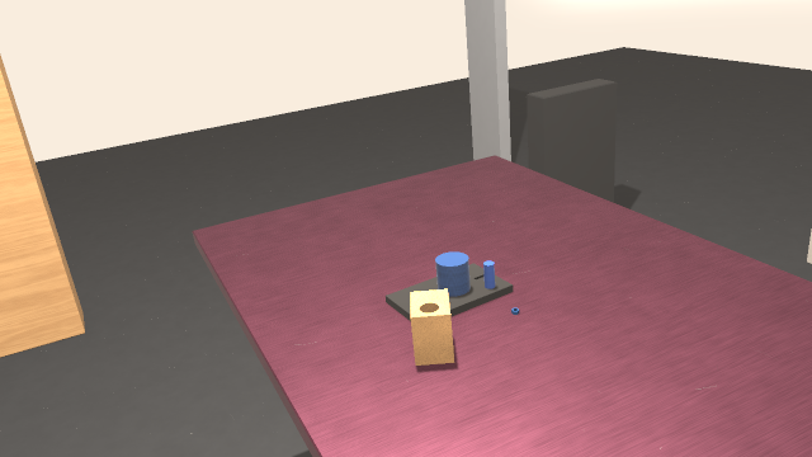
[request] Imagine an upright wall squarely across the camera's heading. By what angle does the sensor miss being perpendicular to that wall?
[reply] 67 deg
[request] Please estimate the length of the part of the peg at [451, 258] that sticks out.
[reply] 4.7 cm
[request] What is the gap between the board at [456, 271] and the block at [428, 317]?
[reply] 2.0 cm
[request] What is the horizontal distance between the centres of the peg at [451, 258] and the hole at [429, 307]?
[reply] 15.4 cm
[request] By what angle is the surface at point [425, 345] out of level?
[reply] 90 deg
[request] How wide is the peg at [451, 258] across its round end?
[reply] 4.7 cm
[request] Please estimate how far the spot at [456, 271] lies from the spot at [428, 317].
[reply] 15.2 cm
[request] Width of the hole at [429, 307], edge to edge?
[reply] 2.4 cm
